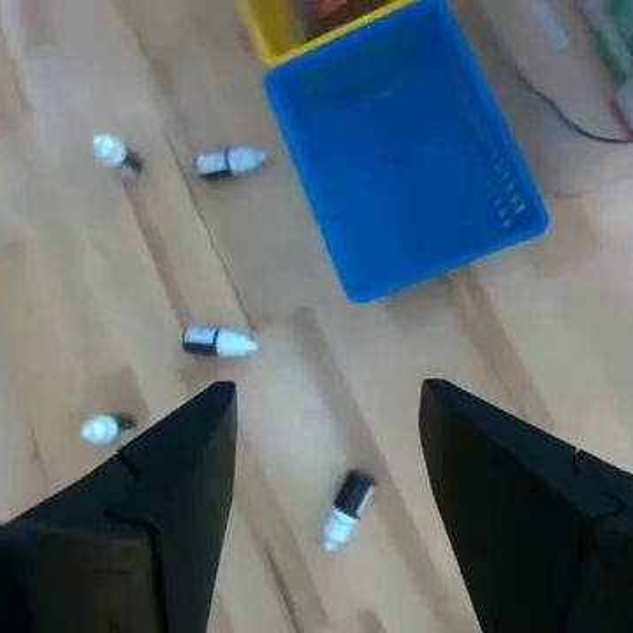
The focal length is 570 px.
If the blue basket seen at x=414, y=169 were slid sideways to the farther side edge of the photo, which edge would it reach, right or left? Left
Laying a cloth over one half of the frame, left or right, which half leaves the part of the blue basket seen at x=414, y=169 covered? Right
If the camera pans right, does the white cap seen at x=111, y=152 leave the frame earlier or later than whatever is at the centre right now? Earlier
